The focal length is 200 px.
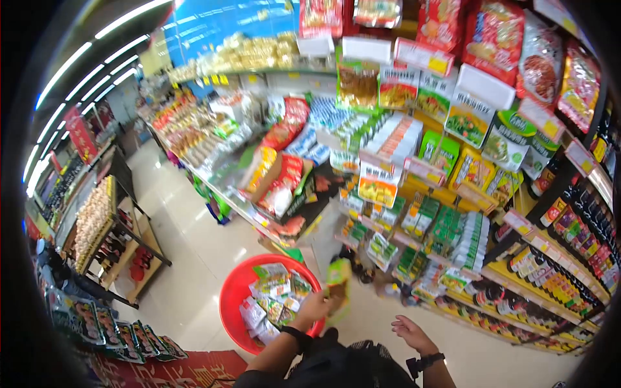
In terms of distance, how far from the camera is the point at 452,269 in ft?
1.907

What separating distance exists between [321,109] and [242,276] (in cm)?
105.2

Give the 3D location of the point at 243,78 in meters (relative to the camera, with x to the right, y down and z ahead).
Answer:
(-0.740, -1.046, 1.443)

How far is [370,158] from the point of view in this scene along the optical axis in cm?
45.6

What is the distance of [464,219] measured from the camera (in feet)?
2.130

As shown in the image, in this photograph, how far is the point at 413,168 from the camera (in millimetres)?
398

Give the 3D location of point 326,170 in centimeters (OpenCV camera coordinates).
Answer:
(0.1, -12.7, 101.0)

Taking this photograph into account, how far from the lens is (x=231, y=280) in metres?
0.802

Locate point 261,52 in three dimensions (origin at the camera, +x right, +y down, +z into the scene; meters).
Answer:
(-0.346, -0.763, 0.819)

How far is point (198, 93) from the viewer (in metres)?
1.963

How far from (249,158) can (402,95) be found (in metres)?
0.886

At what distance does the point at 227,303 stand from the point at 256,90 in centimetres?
155.3

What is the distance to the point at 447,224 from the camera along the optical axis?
2.145 feet

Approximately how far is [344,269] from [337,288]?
0.069 metres

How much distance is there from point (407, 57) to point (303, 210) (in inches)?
27.89

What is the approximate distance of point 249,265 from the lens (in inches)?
35.35

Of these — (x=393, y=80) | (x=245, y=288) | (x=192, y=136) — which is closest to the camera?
(x=393, y=80)

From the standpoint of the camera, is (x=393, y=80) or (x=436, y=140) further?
(x=436, y=140)

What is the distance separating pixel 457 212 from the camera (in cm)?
67.1

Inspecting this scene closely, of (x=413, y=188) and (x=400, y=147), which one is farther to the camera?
(x=413, y=188)

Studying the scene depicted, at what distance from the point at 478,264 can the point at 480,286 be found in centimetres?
38.0

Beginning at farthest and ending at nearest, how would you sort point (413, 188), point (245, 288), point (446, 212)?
point (245, 288) → point (413, 188) → point (446, 212)
